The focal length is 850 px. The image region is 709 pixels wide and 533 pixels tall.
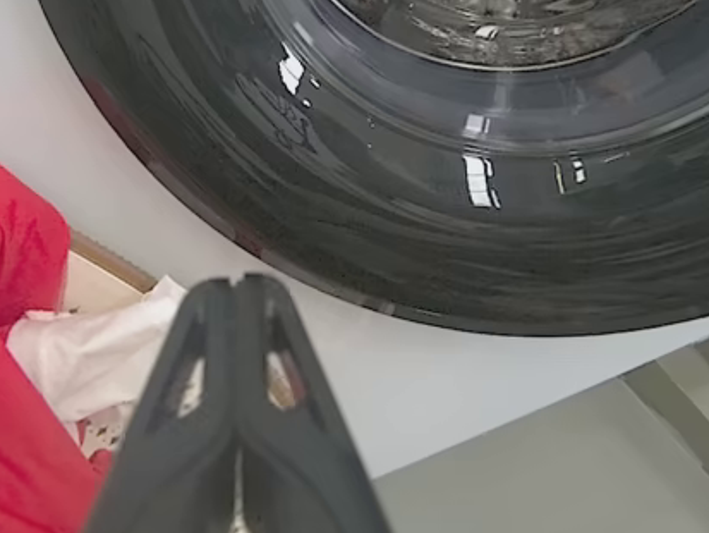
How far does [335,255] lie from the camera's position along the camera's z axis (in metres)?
0.446

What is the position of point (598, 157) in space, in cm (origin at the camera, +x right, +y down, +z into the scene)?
(12.0, -5.4, 42.7)

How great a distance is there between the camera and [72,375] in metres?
0.430

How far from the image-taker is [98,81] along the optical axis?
39.6 centimetres

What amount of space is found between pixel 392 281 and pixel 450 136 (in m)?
0.082

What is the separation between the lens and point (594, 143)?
0.431 metres

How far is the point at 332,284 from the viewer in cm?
46.2

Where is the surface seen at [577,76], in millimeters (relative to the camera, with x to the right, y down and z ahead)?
(113, -97, 435)

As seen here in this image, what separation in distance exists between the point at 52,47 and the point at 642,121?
11.98 inches

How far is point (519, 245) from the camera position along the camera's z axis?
1.430ft

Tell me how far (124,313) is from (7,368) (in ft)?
0.218

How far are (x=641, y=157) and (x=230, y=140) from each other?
199 mm

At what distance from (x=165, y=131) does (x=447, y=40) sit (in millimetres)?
152

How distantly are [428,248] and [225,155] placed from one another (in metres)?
0.114

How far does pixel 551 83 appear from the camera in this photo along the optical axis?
0.438 meters

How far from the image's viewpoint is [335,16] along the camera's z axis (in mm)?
423

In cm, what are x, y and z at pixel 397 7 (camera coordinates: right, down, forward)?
(2.2, -13.1, 42.0)

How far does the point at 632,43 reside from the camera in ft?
1.381
